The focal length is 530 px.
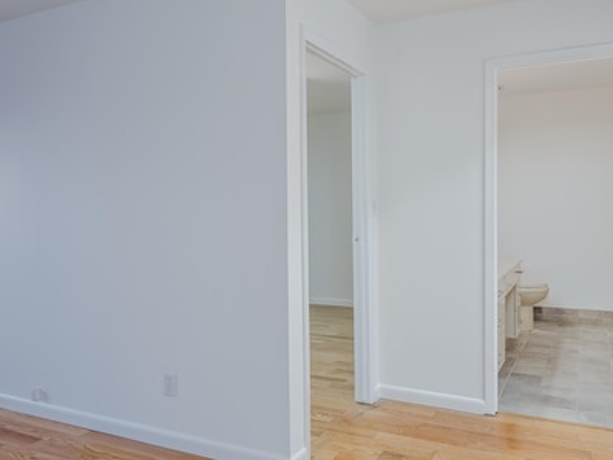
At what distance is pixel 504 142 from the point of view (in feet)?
19.2

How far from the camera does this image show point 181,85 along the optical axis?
8.92ft

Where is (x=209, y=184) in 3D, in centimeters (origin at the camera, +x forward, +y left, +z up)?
(268, 50, 24)

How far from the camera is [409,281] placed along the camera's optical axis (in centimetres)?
347

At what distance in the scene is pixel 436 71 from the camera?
130 inches

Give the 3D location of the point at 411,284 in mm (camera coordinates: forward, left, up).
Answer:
(3469, -685, -355)

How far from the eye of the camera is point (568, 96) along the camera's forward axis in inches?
217

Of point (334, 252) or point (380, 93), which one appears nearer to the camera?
point (380, 93)

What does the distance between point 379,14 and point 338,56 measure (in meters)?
0.56

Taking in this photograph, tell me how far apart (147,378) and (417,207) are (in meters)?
1.94

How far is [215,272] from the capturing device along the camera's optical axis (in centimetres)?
269

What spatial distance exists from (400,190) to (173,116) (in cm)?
154

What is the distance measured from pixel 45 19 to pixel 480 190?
2.85m

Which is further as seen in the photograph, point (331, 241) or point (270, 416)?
point (331, 241)

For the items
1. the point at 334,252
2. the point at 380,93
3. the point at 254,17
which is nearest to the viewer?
the point at 254,17

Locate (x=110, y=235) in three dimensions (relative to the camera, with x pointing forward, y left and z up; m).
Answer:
(2.99, 1.13, -0.03)

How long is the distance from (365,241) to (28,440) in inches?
89.5

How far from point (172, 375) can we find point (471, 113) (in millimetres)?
2328

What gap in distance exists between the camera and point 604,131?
17.7 feet

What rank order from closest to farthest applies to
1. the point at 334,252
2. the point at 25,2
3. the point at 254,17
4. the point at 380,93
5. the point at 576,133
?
the point at 254,17 → the point at 25,2 → the point at 380,93 → the point at 576,133 → the point at 334,252

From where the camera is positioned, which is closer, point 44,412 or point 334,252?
point 44,412

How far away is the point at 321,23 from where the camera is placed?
2.79 meters

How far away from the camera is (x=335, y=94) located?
5.54 m
